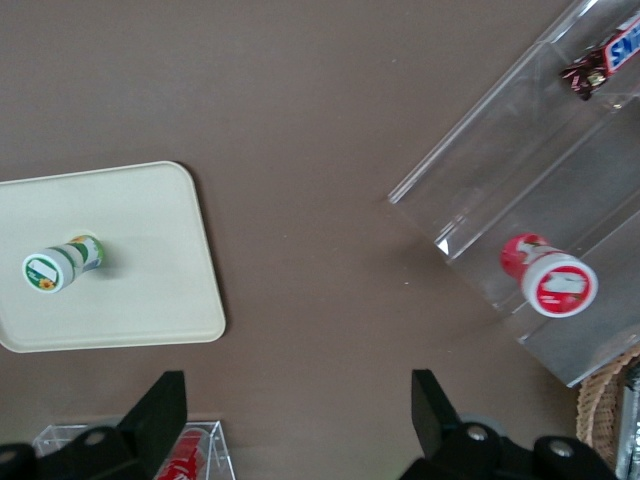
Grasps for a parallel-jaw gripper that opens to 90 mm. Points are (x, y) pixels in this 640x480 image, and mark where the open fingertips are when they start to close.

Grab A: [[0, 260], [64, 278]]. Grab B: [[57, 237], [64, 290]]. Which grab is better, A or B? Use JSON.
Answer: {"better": "B", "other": "finger_hits_object"}

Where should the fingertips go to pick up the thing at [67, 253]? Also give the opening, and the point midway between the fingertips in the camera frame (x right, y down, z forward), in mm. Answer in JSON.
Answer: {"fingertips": [[44, 240], [77, 289]], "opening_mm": 75, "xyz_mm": [-346, 33, 501]}

